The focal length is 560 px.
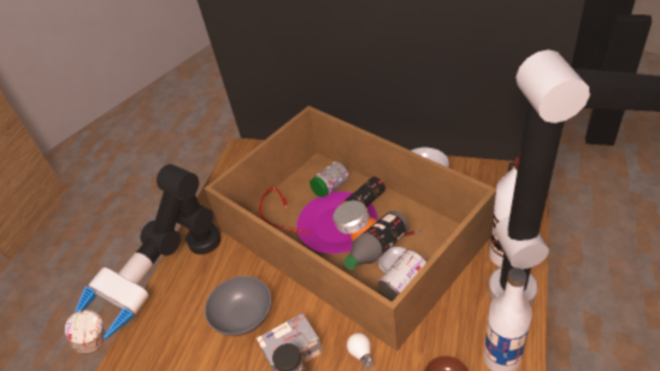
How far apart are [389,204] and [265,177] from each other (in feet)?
1.169

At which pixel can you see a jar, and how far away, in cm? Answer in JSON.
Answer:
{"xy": [329, 180], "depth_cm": 152.3}

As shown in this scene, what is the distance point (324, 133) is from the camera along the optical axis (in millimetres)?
1625

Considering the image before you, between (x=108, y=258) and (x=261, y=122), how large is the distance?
4.372 feet

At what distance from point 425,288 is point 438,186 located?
315 mm

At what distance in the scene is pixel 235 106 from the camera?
5.988 feet

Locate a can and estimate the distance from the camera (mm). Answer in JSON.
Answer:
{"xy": [351, 217], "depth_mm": 1342}

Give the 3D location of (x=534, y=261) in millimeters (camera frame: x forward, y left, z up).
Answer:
(1149, -418, -157)

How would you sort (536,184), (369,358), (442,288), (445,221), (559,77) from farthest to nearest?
(445,221) → (442,288) → (369,358) → (536,184) → (559,77)

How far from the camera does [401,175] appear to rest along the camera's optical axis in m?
1.496

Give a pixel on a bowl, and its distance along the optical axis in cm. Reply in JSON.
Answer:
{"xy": [237, 306], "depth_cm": 135.8}

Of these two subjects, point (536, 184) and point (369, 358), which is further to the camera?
point (369, 358)

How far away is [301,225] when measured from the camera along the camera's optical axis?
4.915ft

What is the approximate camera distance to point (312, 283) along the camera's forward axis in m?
1.322

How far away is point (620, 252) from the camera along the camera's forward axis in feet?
7.726

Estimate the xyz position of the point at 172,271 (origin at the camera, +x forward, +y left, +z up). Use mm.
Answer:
(1467, 415, -228)

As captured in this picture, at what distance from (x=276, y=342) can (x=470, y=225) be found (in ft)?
1.644

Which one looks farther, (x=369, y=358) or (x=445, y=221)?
(x=445, y=221)

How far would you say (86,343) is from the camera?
4.002ft

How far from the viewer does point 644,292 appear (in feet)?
7.258
